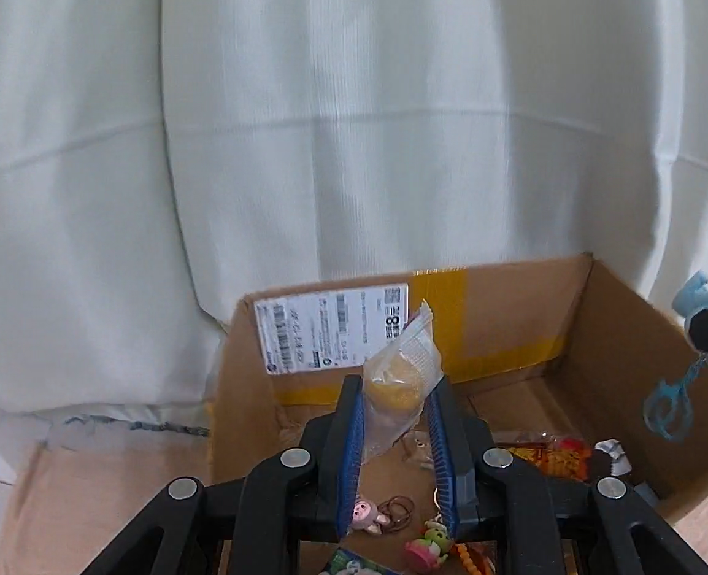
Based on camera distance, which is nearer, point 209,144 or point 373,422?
point 373,422

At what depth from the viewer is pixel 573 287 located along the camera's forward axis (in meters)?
0.329

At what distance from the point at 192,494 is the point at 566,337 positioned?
0.393 metres

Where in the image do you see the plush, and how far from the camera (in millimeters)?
(693, 296), 121 millimeters

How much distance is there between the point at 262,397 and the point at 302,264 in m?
0.116

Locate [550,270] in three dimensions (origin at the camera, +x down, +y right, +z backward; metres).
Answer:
(-0.015, 0.181, -0.318)

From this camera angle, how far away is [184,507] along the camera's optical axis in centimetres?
6.5

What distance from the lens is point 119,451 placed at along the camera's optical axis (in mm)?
333

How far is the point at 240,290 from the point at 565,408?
349 mm

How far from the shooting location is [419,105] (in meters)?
0.246

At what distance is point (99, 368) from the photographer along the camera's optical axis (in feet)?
0.815

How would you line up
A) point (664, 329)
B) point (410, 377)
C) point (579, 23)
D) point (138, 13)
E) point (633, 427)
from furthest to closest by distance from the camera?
point (633, 427) → point (664, 329) → point (579, 23) → point (138, 13) → point (410, 377)

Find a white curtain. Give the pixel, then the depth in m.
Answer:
(389,73), 0.225 m

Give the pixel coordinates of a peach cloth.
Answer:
(100,502)

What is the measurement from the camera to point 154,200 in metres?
0.218

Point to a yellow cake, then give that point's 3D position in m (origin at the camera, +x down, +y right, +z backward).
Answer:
(400, 378), at (0.027, 0.013, -0.109)

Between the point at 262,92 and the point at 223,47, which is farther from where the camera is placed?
the point at 262,92

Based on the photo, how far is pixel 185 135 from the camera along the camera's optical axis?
0.652ft

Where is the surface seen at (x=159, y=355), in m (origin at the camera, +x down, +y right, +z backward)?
(0.055, -0.163, -0.282)

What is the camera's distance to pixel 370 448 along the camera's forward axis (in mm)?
122

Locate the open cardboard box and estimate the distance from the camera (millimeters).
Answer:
[511, 325], 339 millimeters

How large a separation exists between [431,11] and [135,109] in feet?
0.669
